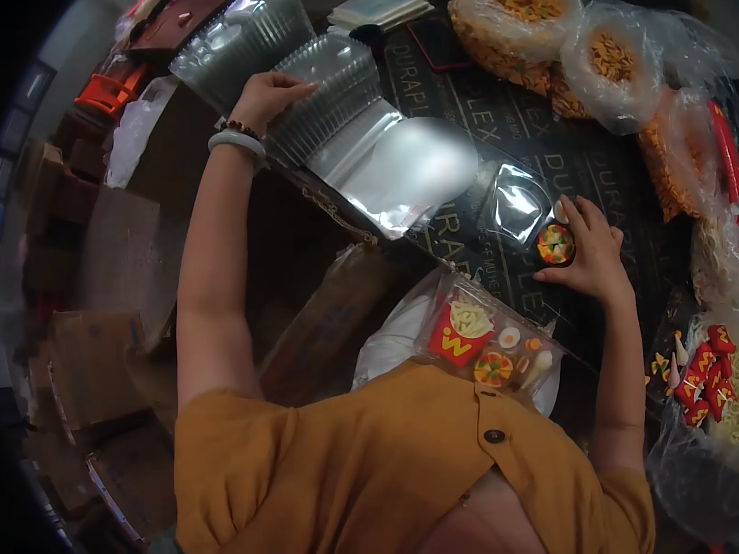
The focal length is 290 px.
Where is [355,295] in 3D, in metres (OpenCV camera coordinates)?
(-0.024, 0.031, 0.487)

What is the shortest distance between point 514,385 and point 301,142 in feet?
1.561

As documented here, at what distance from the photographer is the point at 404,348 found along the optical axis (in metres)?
0.451

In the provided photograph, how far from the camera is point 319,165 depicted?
422mm

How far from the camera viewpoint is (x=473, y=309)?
1.228ft

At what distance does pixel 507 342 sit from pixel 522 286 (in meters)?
0.083

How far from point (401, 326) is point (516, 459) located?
322mm

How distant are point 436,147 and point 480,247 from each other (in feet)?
0.541

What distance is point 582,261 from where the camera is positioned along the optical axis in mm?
285

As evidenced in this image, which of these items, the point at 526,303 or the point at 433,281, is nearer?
the point at 526,303

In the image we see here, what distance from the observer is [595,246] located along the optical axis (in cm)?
27.2

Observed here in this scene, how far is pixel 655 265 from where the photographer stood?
298 millimetres

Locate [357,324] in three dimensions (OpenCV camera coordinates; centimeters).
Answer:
(-2.5, 9.5, 56.9)

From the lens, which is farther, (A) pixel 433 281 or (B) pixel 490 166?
(A) pixel 433 281

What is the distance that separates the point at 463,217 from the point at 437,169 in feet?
0.271

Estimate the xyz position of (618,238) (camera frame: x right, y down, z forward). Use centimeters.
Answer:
(32.9, -5.4, 26.8)

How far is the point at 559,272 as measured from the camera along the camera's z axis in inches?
12.24

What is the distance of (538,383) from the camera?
35.0cm

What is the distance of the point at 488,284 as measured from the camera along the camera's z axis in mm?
363

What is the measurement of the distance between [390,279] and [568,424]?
0.572 metres
